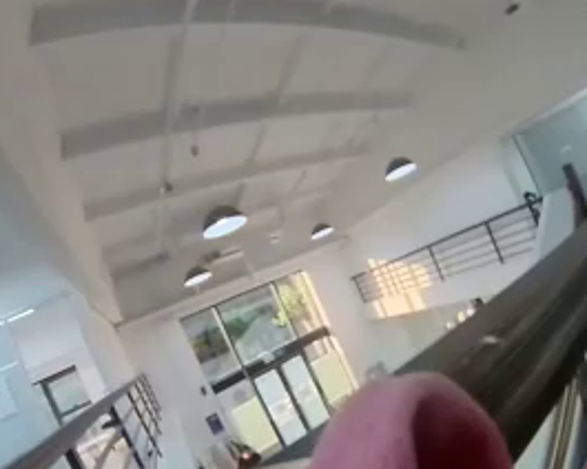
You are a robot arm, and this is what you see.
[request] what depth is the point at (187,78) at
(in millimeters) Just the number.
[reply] 3615
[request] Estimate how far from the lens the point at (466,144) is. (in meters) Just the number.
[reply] 5.409
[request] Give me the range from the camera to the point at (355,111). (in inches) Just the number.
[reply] 211.3
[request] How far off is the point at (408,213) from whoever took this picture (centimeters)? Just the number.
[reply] 698.2
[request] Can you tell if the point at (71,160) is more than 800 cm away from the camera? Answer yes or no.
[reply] No.
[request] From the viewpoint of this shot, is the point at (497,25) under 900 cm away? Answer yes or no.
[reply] Yes.
